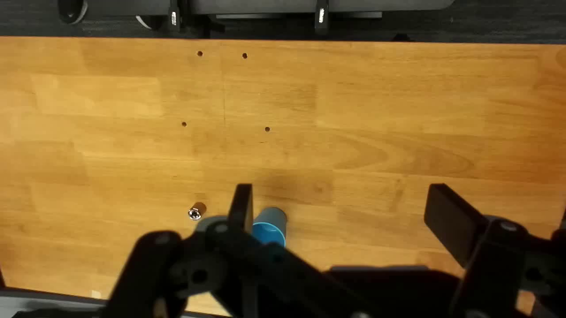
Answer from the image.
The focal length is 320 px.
1. Of pixel (x=41, y=77) and pixel (x=154, y=297), which is a longer way from the camera?
Pixel (x=41, y=77).
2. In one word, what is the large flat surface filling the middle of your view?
Table
3. Distance, the cup at (x=276, y=217) to pixel (x=375, y=125)? A rough figure will do. Say it as you would aloud.
Twenty-four centimetres.
4. At what distance from the camera does the cup at (x=276, y=217) appear? A rough figure will do. Say it as you would aloud.
Sixty centimetres.
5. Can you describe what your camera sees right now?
I see a light wooden tabletop with a blue cup and a small metal-tipped object near the black fingers of my gripper.
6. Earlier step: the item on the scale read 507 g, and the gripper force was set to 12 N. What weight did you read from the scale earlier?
The scale read 507 g.
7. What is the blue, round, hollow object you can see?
A blue cup
